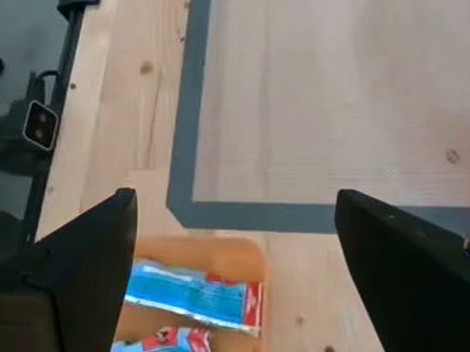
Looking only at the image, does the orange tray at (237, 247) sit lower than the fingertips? yes
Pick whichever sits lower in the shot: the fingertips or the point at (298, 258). the point at (298, 258)
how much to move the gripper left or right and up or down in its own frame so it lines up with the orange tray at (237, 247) 2.3 centimetres right / 15.8 centimetres down
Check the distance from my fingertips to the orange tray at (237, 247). about 25.5 centimetres
